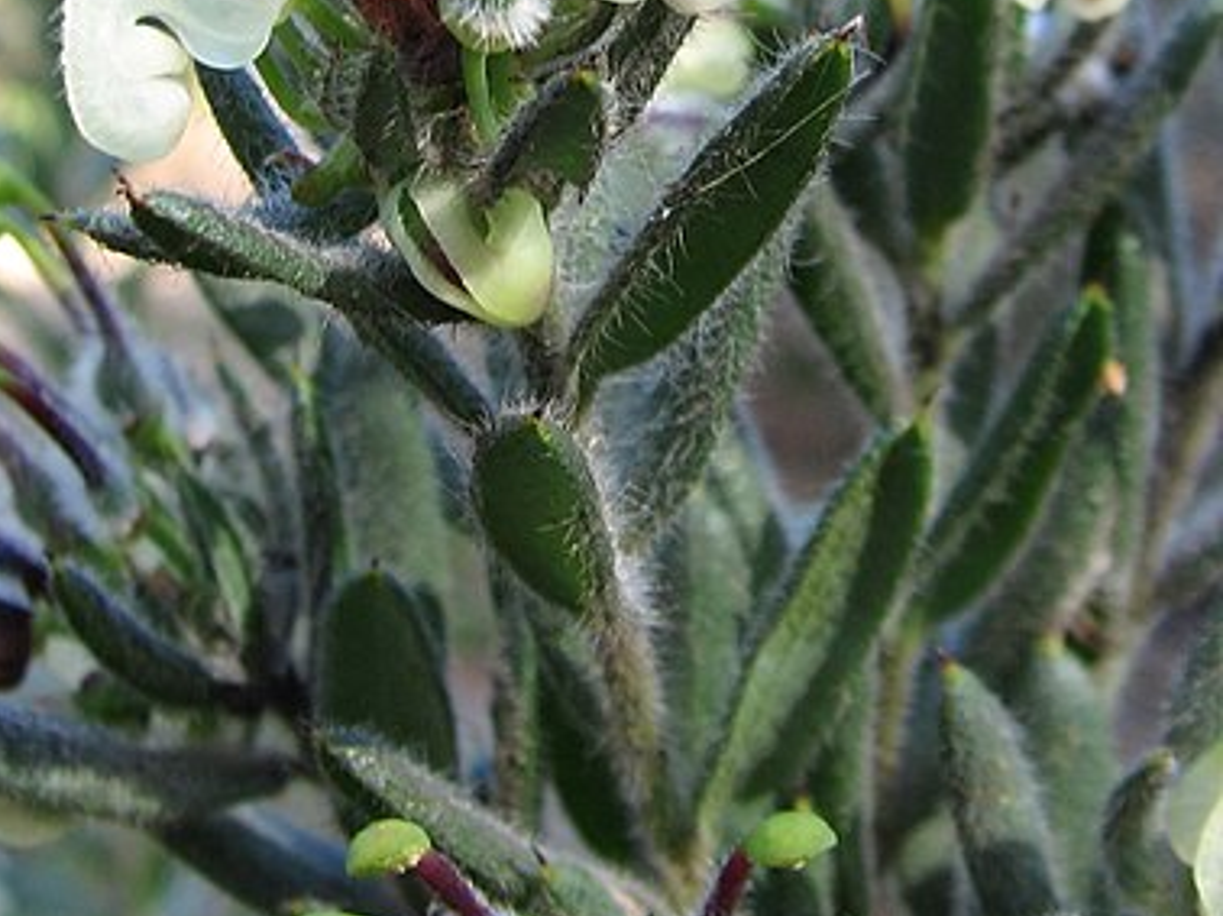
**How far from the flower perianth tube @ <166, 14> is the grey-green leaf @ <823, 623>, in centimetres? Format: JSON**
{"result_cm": 3.3}

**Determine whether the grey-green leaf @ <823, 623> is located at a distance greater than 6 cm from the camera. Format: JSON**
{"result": true}

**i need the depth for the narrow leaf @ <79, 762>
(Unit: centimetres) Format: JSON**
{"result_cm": 10.9}

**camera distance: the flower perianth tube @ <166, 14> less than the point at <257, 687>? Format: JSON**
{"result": true}

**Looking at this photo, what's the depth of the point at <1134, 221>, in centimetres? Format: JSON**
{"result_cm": 12.2}

